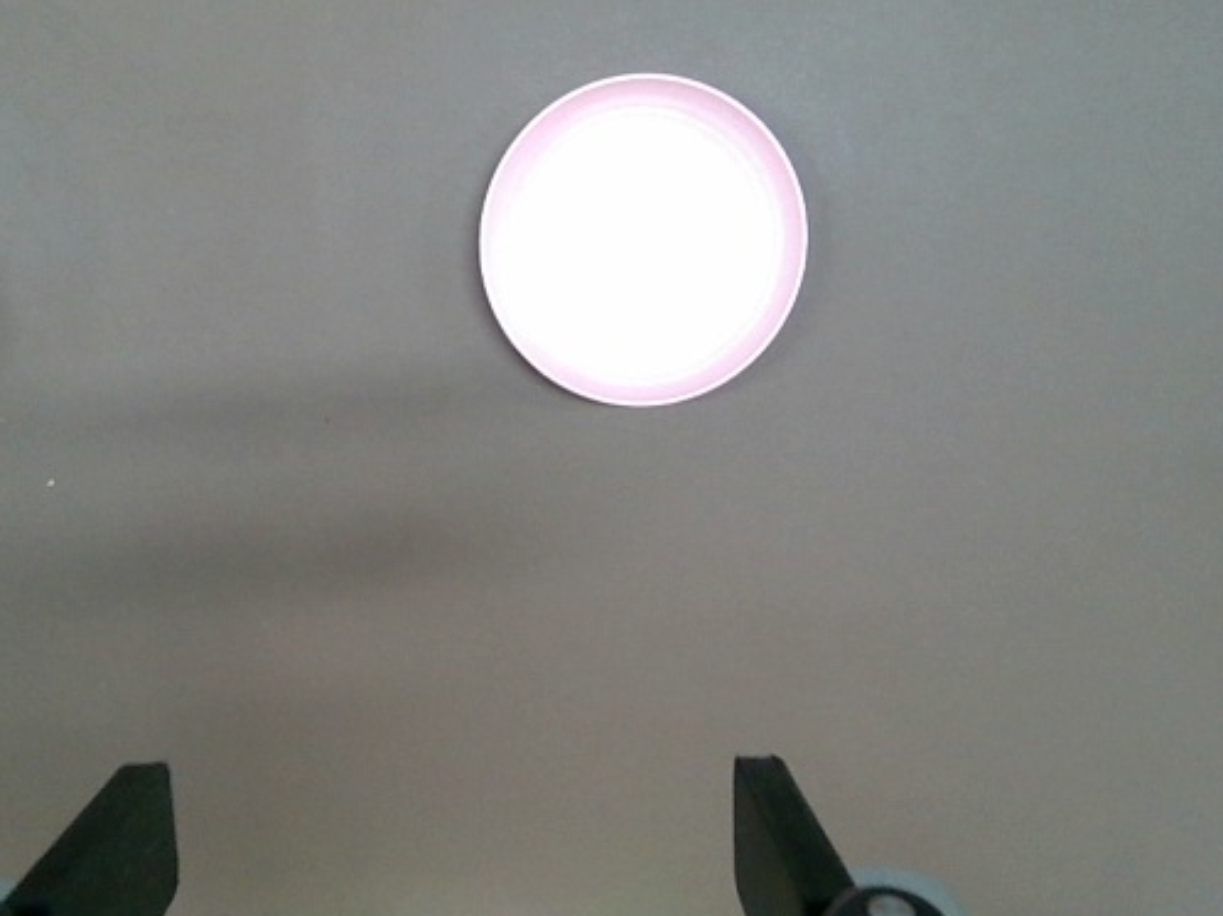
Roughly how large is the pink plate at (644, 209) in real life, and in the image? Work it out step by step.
Actual size ≈ 19.6 cm
Edges: (643, 74), (643, 403)
Size in pixels = 403 - 74 = 329 px
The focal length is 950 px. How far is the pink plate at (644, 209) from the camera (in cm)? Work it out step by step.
Distance from the camera = focal length × actual size / size in pixels = 950 × 19.6 / 329 = 56.6 cm
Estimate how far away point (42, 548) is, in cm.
63.6
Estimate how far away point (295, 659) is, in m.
0.65
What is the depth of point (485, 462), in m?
0.62
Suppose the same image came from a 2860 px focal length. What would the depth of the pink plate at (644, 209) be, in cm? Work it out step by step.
Distance from the camera = focal length × actual size / size in pixels = 2860 × 19.6 / 329 = 170.4 cm
